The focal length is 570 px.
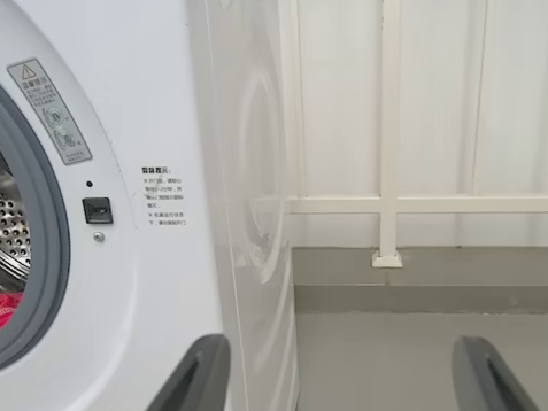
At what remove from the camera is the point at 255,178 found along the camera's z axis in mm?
648

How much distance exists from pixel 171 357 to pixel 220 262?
3.89 inches

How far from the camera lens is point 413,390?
1.007m

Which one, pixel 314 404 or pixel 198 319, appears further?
pixel 314 404

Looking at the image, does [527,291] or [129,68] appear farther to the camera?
[527,291]

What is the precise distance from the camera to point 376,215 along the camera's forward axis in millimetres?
1539

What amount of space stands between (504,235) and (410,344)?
1.812 ft

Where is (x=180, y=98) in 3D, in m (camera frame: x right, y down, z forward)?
(-0.068, -0.076, 0.440)

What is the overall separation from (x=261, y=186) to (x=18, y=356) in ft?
1.028

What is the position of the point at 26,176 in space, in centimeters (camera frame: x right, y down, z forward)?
(-20.3, -2.2, 49.2)

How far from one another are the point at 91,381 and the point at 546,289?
109.4cm

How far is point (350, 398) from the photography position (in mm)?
999

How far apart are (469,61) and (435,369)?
0.767 meters

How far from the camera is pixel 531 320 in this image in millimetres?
1243

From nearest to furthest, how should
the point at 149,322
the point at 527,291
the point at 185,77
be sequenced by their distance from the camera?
the point at 185,77 → the point at 149,322 → the point at 527,291

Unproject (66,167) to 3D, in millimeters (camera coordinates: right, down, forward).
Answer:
(-170, -29, 488)

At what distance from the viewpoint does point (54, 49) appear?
0.451 meters

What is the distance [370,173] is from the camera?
1.489 metres

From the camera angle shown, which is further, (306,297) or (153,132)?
(306,297)

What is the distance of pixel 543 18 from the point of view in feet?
4.452

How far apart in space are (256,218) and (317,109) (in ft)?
2.914

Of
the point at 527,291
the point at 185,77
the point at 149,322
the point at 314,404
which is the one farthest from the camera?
the point at 527,291

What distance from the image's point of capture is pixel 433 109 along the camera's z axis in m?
1.449
